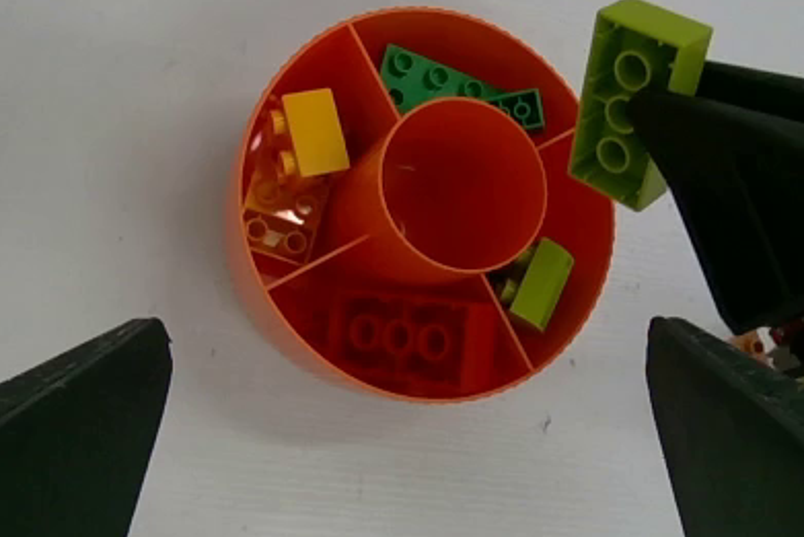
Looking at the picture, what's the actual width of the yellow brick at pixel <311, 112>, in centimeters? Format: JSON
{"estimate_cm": 1.9}
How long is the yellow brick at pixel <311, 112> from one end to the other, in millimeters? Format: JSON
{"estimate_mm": 31}
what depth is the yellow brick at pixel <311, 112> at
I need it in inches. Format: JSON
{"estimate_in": 11.7}
